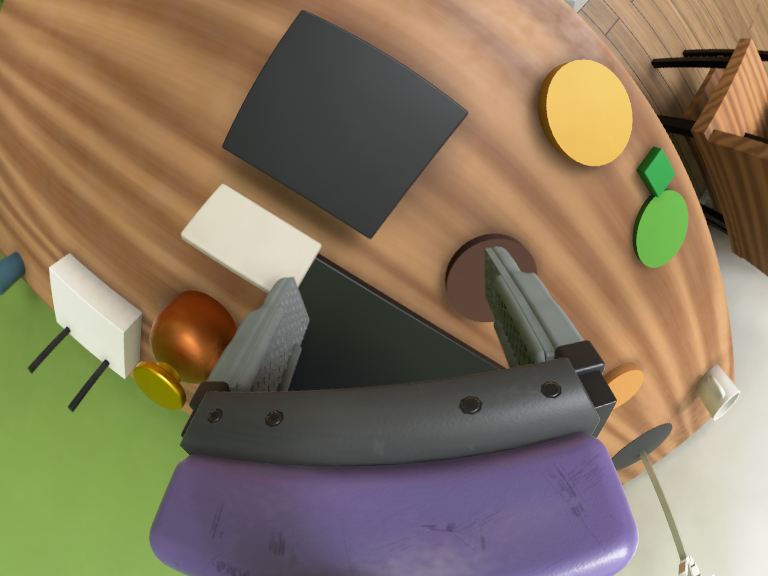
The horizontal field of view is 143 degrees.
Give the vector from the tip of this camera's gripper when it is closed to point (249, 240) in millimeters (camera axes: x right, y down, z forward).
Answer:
(-84, -28, 18)

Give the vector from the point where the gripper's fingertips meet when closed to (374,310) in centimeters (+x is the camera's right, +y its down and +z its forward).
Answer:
(-1.3, 2.4, 16.3)

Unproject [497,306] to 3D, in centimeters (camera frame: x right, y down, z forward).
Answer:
(5.0, 0.8, 13.0)

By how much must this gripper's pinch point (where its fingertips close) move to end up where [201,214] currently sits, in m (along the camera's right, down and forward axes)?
(-0.114, -0.044, 0.007)

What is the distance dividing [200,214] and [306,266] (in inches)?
2.95

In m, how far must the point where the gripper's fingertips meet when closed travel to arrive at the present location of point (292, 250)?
0.07

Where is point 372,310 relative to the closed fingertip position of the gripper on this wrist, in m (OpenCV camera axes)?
(-0.015, 0.024, 0.163)

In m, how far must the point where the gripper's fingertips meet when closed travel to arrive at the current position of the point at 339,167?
0.10

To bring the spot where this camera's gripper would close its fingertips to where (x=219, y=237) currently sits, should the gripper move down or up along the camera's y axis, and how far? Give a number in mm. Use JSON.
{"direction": "up", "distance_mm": 29}

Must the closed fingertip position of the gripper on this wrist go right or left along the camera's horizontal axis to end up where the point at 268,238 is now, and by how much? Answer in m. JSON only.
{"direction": "left", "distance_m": 0.074}

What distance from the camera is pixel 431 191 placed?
26.4 centimetres

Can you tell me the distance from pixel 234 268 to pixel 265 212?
4.2cm

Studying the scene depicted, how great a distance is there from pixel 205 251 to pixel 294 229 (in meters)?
0.06

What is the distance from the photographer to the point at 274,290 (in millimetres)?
140

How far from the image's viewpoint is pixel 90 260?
0.31 meters

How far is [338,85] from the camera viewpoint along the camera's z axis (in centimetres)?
17.4

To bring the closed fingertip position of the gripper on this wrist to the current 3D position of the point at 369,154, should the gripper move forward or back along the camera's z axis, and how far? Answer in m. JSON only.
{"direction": "forward", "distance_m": 0.046}

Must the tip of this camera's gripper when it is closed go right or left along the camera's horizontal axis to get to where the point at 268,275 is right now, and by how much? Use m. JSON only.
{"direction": "left", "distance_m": 0.071}

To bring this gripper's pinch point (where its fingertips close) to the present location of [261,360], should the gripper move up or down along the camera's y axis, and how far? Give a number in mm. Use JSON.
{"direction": "down", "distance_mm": 27}

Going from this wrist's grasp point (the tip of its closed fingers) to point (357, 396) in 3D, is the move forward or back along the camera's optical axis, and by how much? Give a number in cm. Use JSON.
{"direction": "back", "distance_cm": 8.8}
